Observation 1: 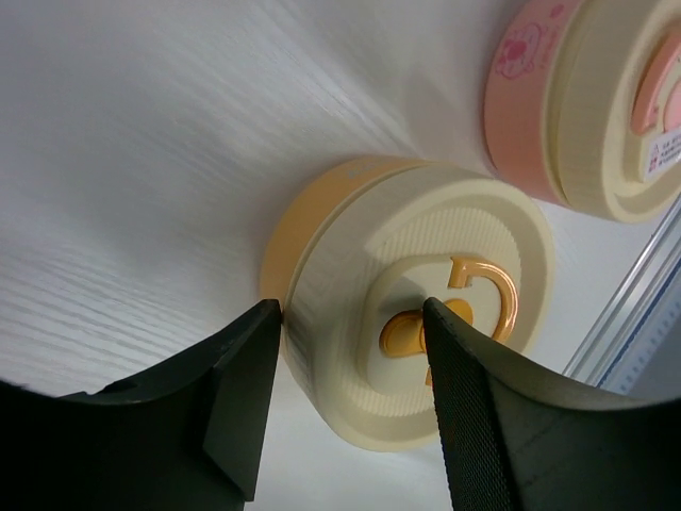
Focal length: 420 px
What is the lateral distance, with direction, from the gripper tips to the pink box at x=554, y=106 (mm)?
right: 87 mm
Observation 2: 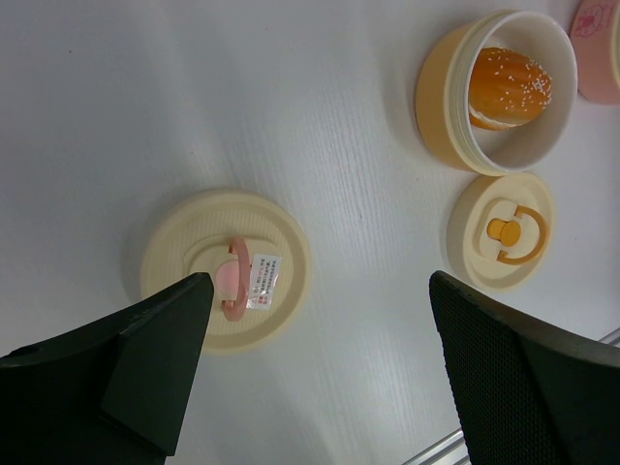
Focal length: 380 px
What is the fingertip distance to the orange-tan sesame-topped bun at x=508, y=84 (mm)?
about 207 mm
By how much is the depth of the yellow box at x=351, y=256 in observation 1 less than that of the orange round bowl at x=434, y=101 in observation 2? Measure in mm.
146 mm
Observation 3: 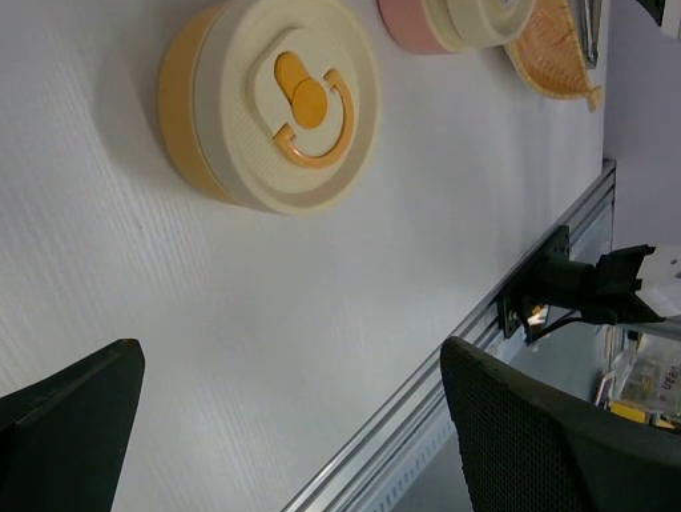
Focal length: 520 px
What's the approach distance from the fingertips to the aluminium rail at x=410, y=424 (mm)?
about 161 mm
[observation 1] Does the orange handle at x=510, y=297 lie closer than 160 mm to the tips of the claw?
yes
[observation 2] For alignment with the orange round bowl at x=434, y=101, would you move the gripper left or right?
right
